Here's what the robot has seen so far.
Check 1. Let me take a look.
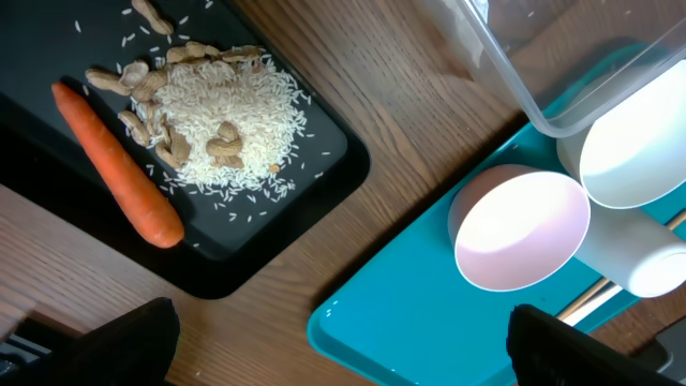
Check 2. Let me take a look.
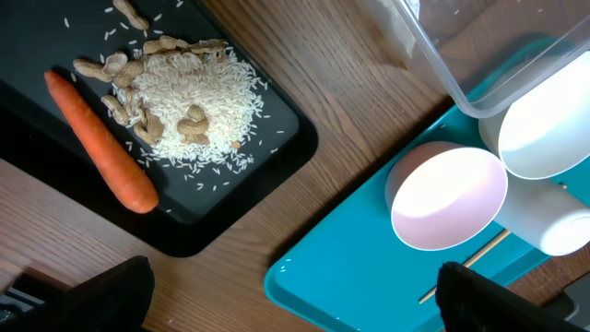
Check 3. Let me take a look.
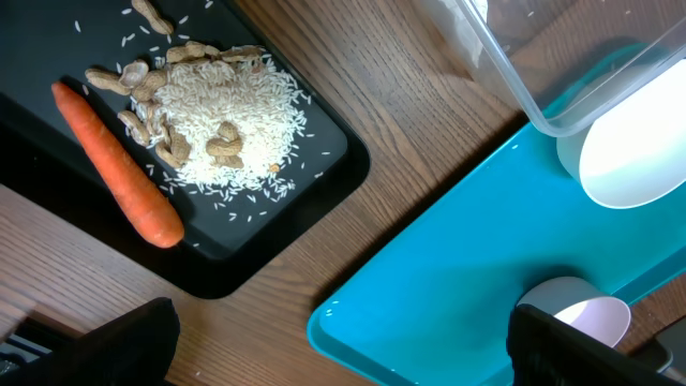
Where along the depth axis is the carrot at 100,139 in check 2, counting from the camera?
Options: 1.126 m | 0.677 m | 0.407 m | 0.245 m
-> 0.245 m
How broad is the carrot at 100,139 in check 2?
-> 0.024 m
